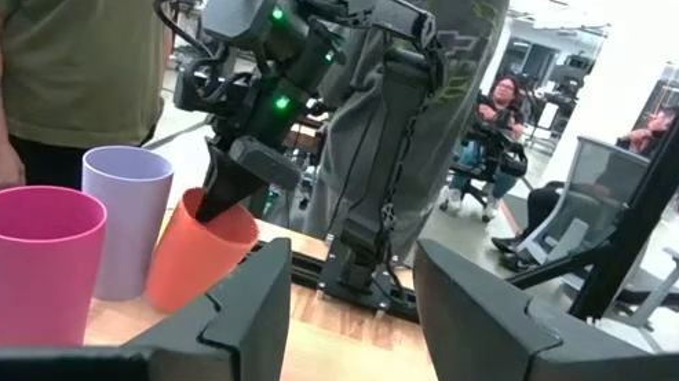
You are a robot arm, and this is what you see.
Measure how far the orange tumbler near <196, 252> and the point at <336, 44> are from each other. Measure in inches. Close to 8.1 in.
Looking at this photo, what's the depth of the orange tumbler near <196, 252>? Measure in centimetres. Looks like 36.9 cm.
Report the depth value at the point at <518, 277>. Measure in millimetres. Estimated at 735 mm.
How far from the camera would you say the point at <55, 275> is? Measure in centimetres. That's 27.0 cm.
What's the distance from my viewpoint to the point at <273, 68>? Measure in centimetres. 35.3 cm from the camera.
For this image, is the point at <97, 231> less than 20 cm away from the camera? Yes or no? no
